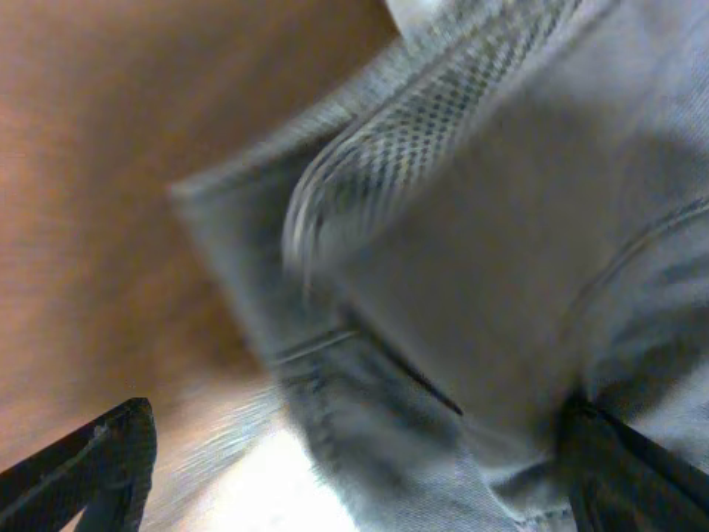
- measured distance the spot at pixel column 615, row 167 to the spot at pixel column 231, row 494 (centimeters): 11.4
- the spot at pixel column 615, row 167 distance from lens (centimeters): 10.1
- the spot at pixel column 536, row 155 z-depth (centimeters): 10.2
